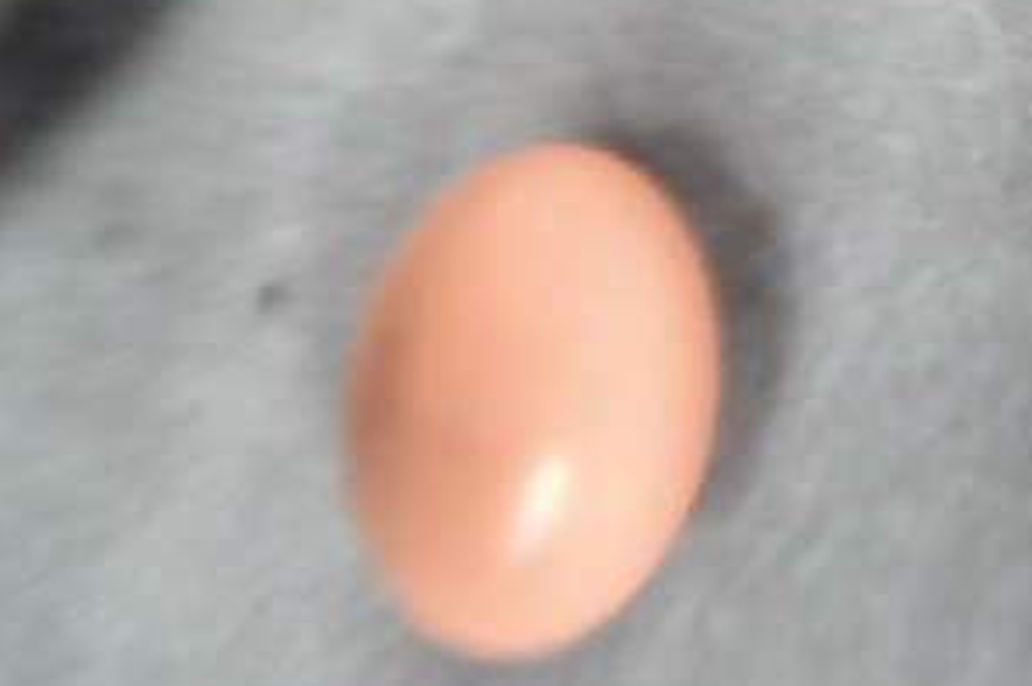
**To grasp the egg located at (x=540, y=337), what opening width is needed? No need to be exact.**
4 centimetres

